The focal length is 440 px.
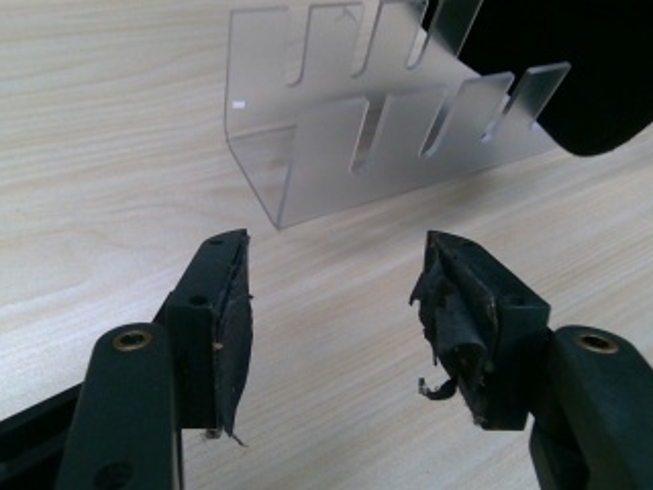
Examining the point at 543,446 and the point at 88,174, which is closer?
the point at 543,446

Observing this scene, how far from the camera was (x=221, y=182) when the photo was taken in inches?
8.66

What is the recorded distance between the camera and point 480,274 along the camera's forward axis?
8.8 cm

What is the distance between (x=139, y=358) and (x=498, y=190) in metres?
0.240

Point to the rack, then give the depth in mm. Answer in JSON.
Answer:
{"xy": [378, 131], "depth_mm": 181}

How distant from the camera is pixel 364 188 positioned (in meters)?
0.215

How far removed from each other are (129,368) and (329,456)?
114 millimetres

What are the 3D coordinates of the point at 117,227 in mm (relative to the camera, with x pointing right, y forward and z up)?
(-93, 191, 8)

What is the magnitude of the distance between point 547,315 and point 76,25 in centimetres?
31.1

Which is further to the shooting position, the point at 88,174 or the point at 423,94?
the point at 88,174

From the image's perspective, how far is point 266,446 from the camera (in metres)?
0.154

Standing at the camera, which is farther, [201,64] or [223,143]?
[201,64]

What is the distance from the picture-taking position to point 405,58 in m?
0.247

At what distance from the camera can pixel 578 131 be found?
0.222 meters

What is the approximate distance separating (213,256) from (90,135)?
16.9 centimetres

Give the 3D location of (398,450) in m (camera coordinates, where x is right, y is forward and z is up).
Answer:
(0.026, 0.164, -0.076)

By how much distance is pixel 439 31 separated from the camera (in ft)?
0.800

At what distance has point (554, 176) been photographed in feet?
0.926
